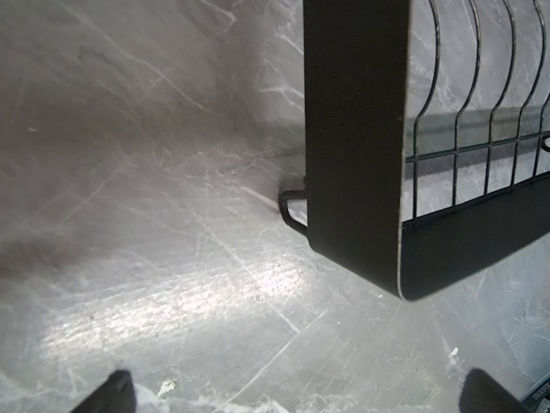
EE vertical move in image to aim at the rack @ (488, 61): up
hand lateral shift for the rack (centimetres): right 13.1
TCP to the rack along tool axis (centimetres): 18.8
